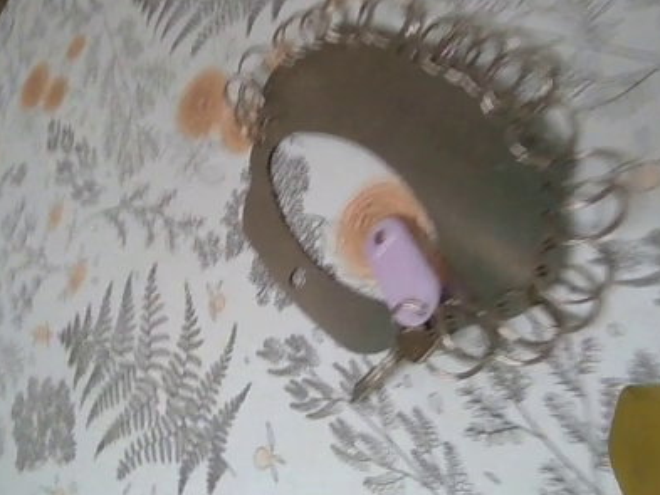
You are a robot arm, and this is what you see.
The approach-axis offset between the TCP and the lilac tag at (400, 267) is 5.5 inches.
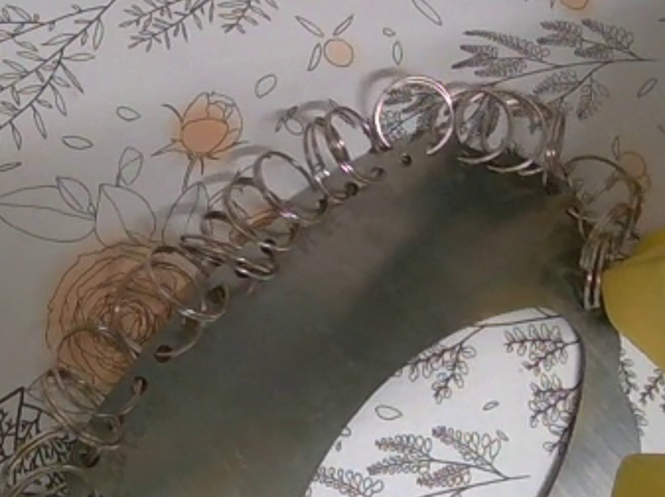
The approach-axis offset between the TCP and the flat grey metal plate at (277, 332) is 3.6 inches.
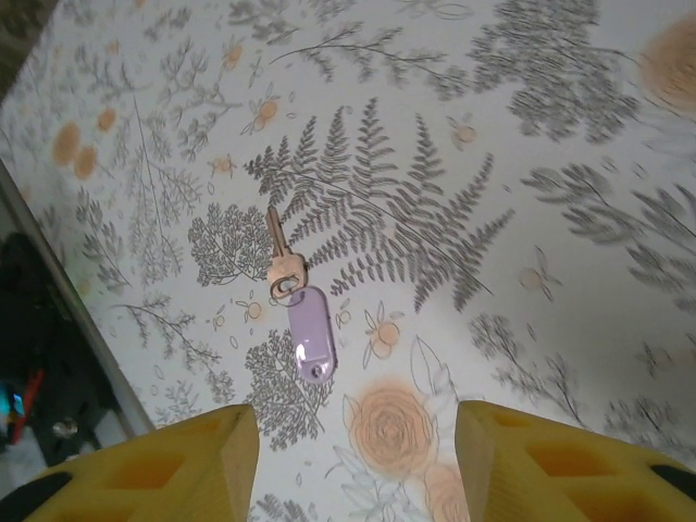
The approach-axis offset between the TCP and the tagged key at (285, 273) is 5.4 inches.
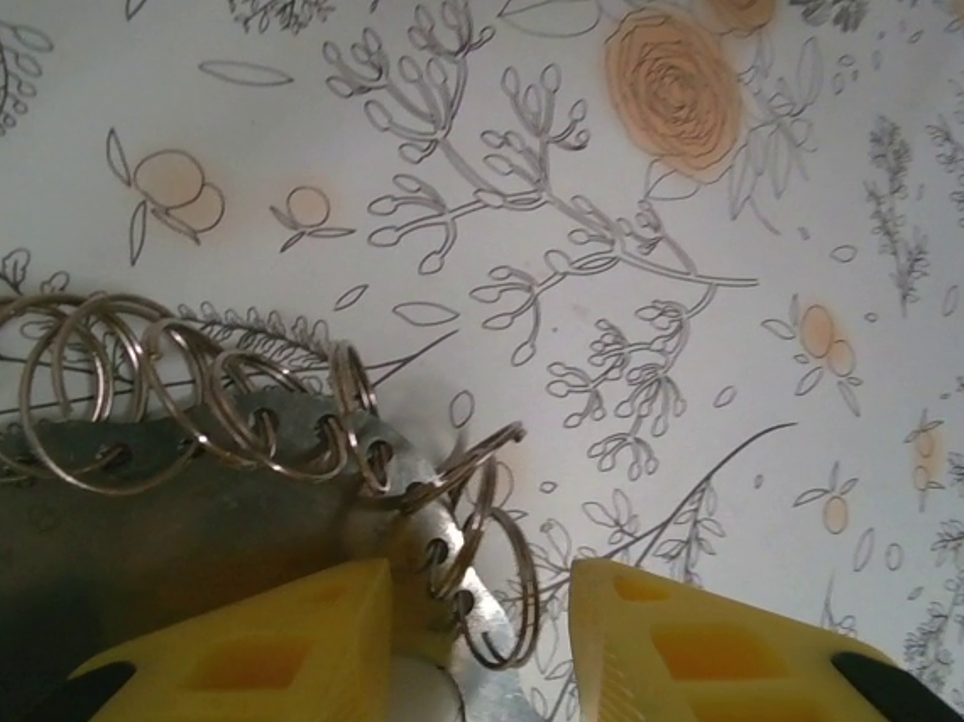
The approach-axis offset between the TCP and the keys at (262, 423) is 0.5 inches.
